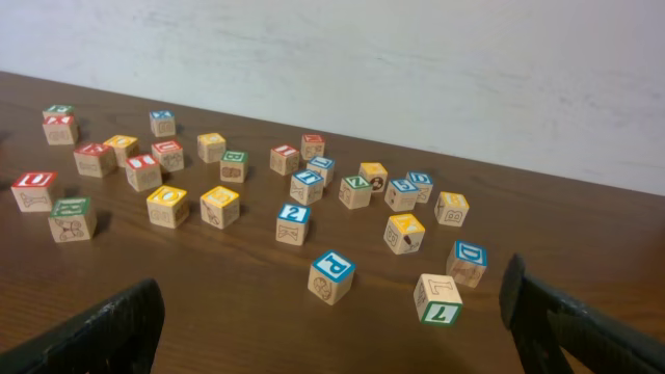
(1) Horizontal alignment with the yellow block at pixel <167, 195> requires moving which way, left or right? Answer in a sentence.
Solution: Relative to my fingers, the yellow block at pixel <167, 195> is on my left.
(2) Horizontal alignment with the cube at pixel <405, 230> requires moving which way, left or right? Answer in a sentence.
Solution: Relative to my fingers, the cube at pixel <405, 230> is on my right.
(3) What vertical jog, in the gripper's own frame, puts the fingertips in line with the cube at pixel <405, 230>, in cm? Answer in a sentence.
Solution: The up/down offset of the cube at pixel <405, 230> from the tool axis, in the end effector's frame, is 12.2 cm down.
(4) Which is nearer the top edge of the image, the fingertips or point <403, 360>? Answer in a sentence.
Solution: The fingertips are closer to the top edge than point <403, 360>.
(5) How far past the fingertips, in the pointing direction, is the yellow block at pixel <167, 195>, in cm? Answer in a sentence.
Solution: For the fingertips to be even with the yellow block at pixel <167, 195>, the arm must advance 24.0 cm.
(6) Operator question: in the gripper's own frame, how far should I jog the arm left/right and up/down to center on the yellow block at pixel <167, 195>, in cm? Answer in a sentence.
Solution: The alignment correction needed for the yellow block at pixel <167, 195> in the gripper's frame is 17.0 cm to the left and 8.4 cm down.
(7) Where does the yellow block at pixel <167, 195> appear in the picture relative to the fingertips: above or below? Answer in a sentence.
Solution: In the picture, the yellow block at pixel <167, 195> is above the fingertips.
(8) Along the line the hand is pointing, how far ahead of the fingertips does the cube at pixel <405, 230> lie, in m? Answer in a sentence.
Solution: The forward offset of the cube at pixel <405, 230> from the gripper's fingertips along the gripper's axis is 0.237 m.
